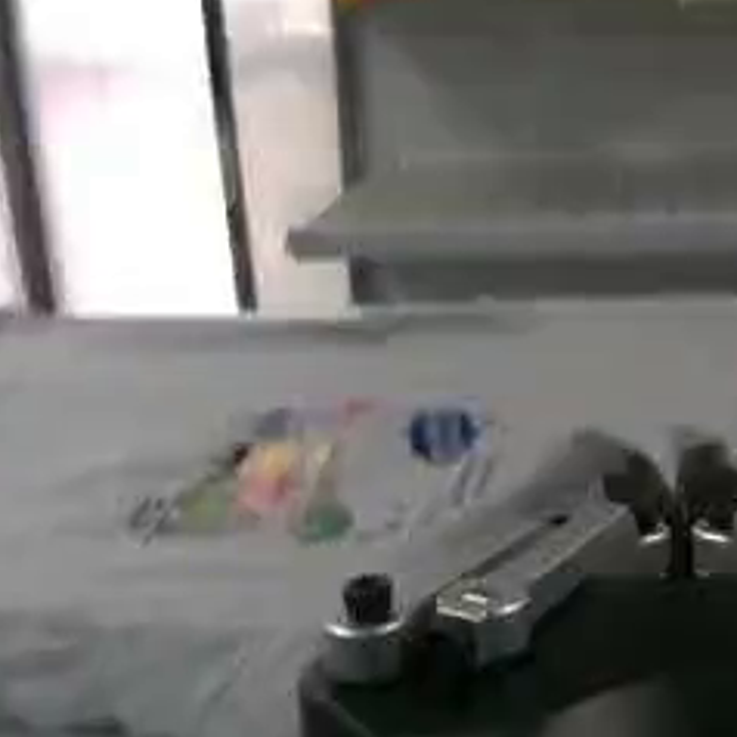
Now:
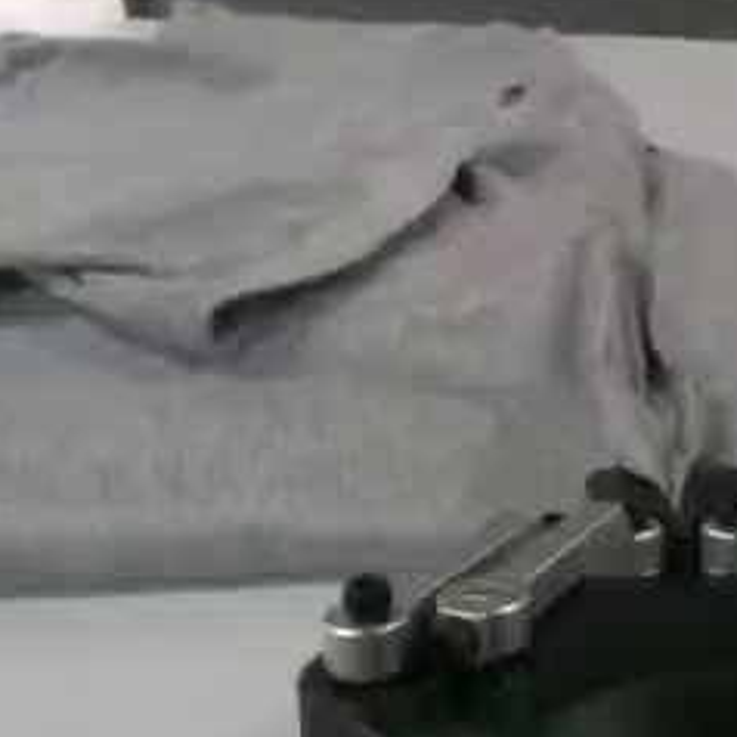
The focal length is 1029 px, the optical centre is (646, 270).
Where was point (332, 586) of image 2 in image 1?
hidden
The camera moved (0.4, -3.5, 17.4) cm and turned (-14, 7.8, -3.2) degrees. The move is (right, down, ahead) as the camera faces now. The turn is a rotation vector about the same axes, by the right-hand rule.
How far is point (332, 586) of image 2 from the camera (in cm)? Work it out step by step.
In image 1: hidden, so can't triangulate
Depth ~ 19.9 cm
